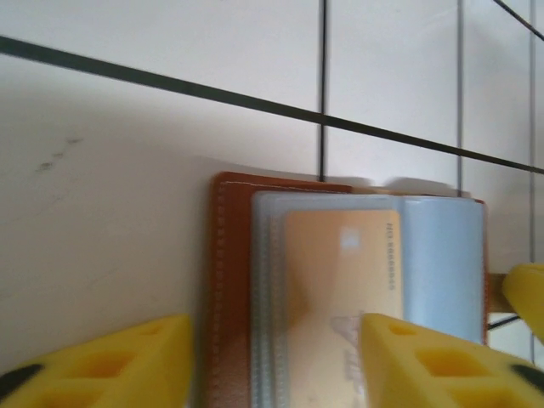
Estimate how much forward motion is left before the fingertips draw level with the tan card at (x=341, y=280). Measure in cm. ~1.9cm
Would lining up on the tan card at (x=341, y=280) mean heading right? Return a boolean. true
